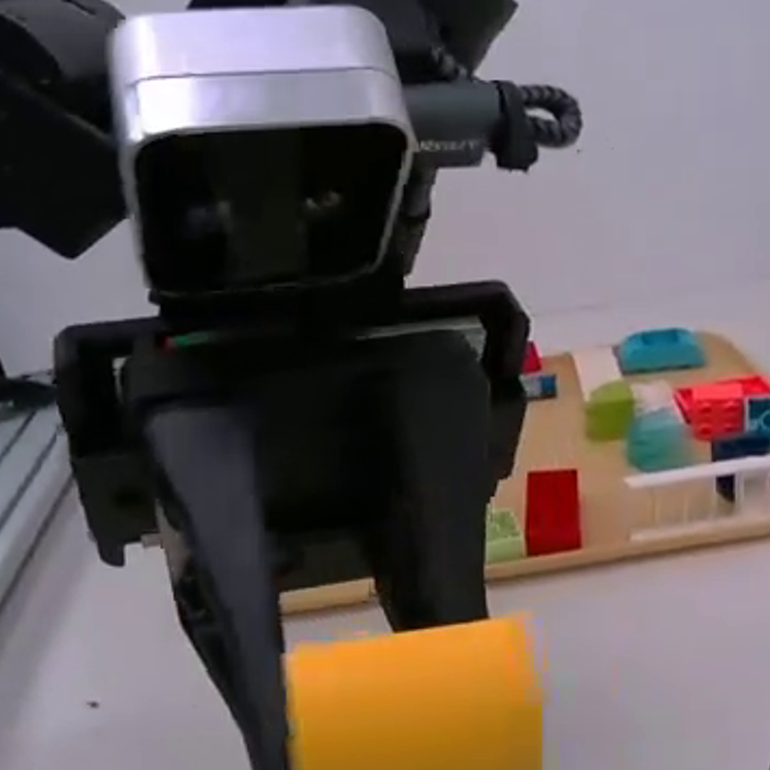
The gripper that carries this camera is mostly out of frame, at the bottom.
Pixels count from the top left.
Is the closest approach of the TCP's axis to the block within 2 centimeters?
Yes

